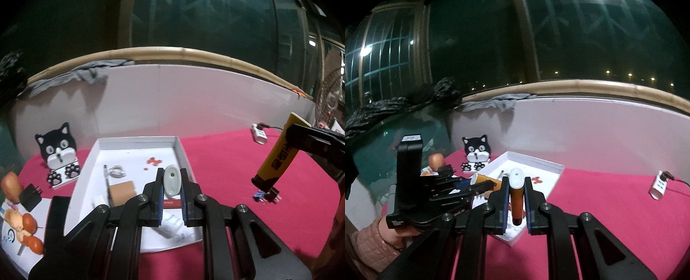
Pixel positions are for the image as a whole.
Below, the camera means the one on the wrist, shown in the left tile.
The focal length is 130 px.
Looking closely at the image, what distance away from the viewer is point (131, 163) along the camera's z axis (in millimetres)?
350

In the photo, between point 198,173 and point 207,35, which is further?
point 207,35

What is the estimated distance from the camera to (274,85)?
48.6cm

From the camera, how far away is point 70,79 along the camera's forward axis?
0.251 m

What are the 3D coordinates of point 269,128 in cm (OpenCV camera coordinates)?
(53.5, -7.0, 57.6)

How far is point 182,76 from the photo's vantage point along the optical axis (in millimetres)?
357

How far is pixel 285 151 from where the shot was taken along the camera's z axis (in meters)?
0.082

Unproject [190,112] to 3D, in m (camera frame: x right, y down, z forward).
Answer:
(0.063, -0.098, 0.427)

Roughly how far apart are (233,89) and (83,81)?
0.495 m

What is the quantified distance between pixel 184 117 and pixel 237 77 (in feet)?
0.854

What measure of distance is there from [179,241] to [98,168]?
10.62 inches

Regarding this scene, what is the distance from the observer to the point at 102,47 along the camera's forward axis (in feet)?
1.056

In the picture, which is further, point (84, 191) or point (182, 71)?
point (182, 71)

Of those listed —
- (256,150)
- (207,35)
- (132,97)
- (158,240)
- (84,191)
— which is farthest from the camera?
(207,35)

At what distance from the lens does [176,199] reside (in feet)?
0.832

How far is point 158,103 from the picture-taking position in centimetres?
38.2

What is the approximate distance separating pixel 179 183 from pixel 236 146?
418 millimetres
